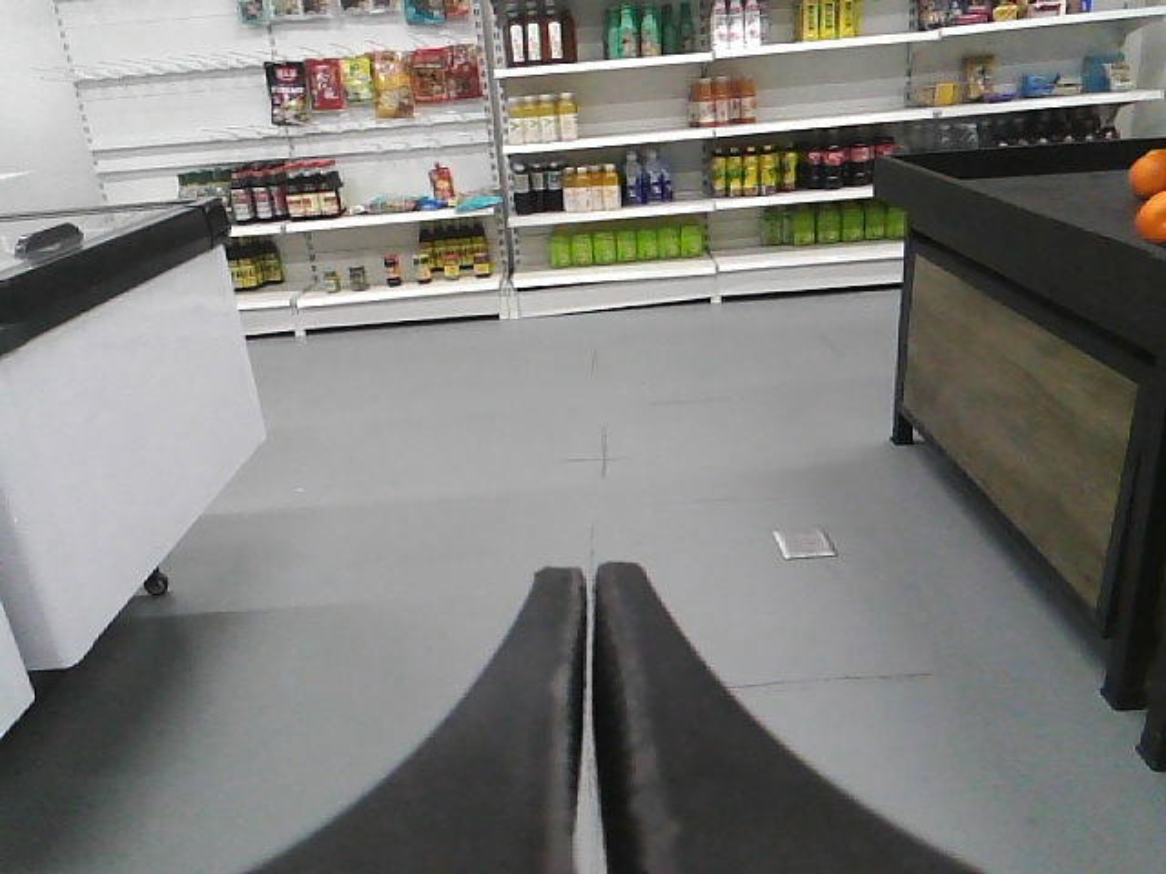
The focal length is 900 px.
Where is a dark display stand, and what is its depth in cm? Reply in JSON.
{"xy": [1019, 399], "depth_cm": 167.7}
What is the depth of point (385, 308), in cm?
394.4
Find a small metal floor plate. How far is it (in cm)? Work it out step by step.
Position in the image: (800, 543)
Opposite edges: (777, 545), (833, 543)
Size in pixels = √((833 - 777)² + (545 - 543)²) = 56 px
Actual size ≈ 12.3 cm
Depth = focal length × actual size / size in pixels = 900 × 12.3 / 56 = 197.7 cm
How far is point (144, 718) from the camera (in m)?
1.618
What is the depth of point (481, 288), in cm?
390.7
